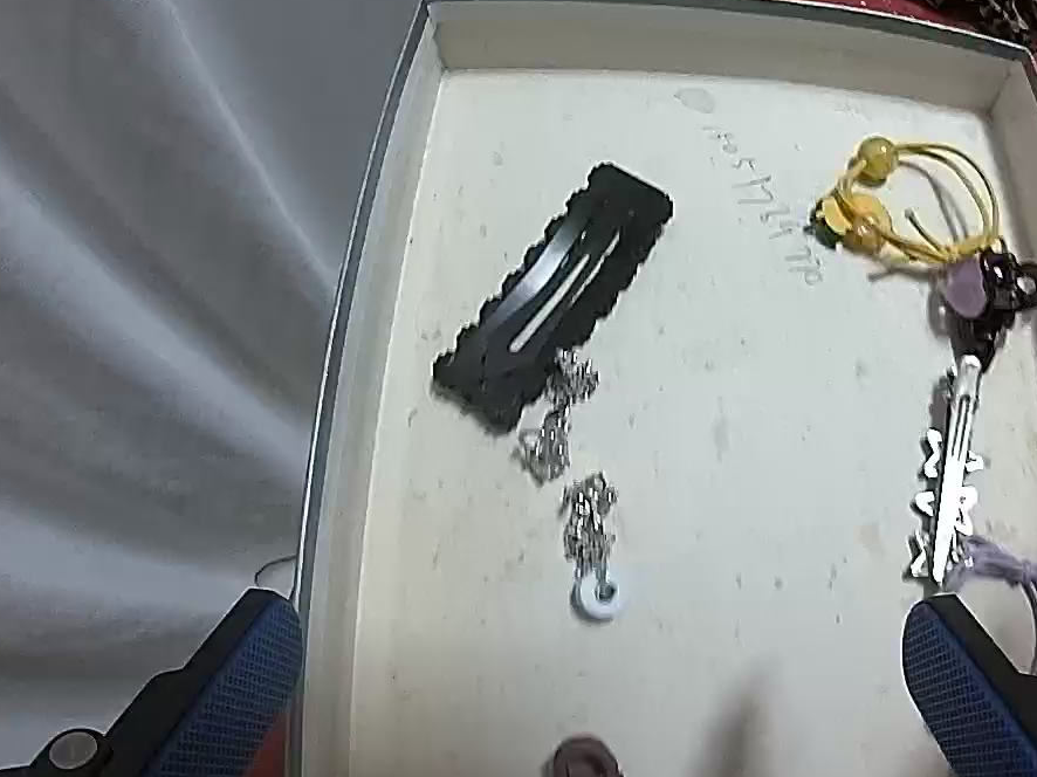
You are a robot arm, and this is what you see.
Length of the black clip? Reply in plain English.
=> Somewhere around 82 millimetres.
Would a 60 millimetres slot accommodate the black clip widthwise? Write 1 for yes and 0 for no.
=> 1
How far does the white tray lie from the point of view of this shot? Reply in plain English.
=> Its depth is about 170 millimetres.
